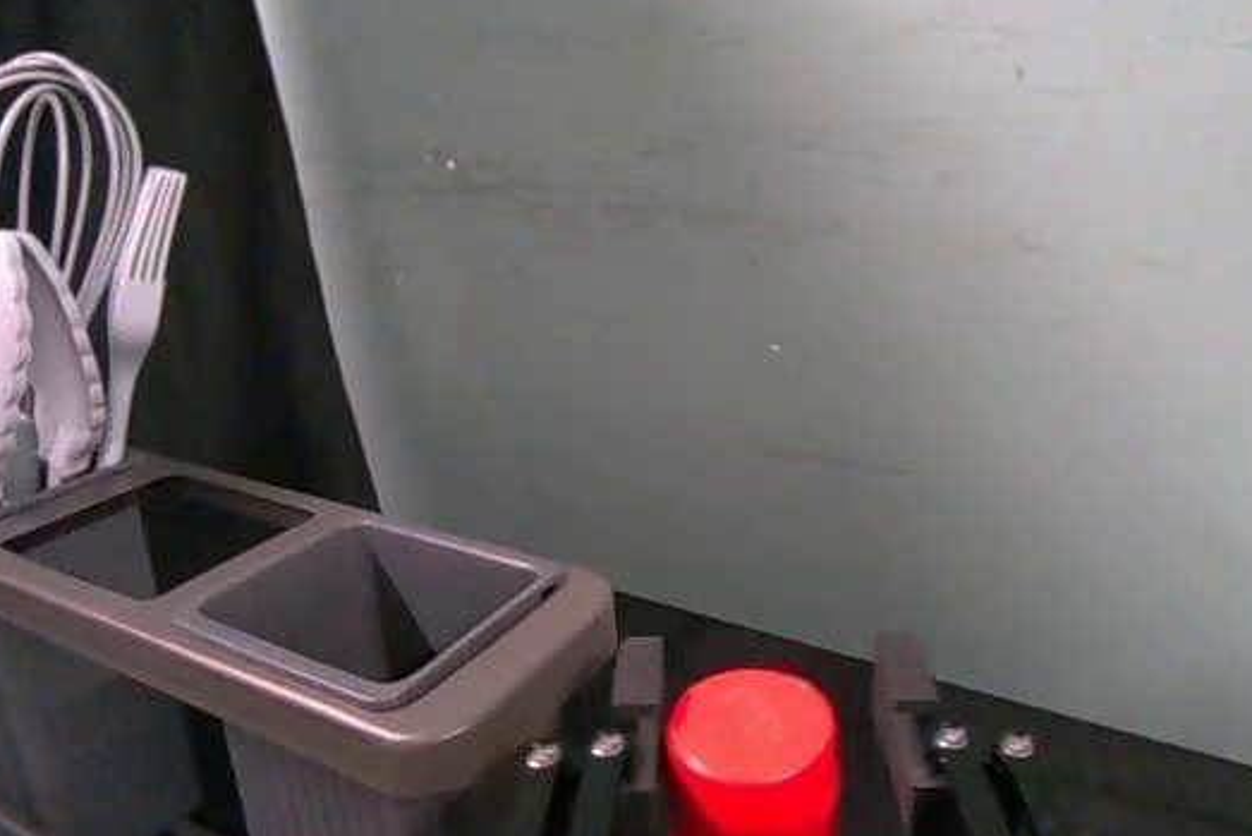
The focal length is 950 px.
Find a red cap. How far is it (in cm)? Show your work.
Location: (755, 767)
Edge pixels: (666, 775), (840, 763)
Size in the image = sqrt((840 - 666)**2 + (775 - 763)**2) = 174 px
Real size ~ 2.6 cm
Depth = focal length * real size / size in the image = 950 * 2.6 / 174 = 14.2 cm
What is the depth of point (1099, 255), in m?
0.620
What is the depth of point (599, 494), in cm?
89.2
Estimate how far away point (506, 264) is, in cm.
87.1
